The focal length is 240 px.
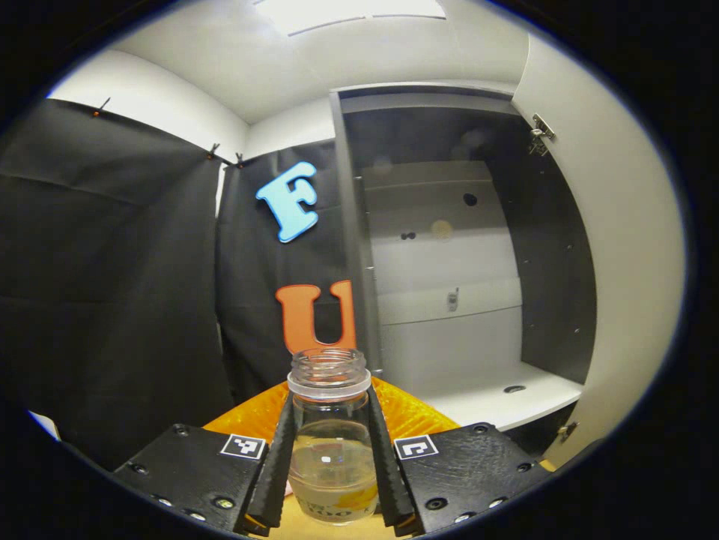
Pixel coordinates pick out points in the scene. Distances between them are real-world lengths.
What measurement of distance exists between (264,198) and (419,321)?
2.467 ft

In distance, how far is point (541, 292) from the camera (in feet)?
1.187

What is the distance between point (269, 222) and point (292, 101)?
150.7 cm

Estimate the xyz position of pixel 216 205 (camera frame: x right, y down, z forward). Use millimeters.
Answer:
(-597, -312, 839)

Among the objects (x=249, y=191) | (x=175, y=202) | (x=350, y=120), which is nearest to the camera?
(x=350, y=120)

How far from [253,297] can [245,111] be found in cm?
180.2

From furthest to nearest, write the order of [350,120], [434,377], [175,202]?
[175,202] → [434,377] → [350,120]

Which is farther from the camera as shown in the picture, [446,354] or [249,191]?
[249,191]

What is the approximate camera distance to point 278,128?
4.482 feet

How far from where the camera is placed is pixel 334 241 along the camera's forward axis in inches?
29.26

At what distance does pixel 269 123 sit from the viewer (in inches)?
55.77

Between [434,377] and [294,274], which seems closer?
[434,377]

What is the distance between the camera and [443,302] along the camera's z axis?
0.464 metres

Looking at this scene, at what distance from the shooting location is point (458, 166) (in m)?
0.517

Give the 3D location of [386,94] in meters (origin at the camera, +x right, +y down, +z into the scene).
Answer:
(0.053, -0.330, 0.291)

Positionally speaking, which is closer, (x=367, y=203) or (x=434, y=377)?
(x=434, y=377)

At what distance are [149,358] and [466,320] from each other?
0.875 meters

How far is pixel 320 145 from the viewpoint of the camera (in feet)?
2.819

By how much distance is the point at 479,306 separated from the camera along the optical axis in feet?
1.477

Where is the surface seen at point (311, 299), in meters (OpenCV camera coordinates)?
(-0.146, 0.102, 0.704)

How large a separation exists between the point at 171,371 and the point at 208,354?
0.521 feet

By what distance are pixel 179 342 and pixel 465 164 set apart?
1019mm

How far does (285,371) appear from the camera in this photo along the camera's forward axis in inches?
25.85
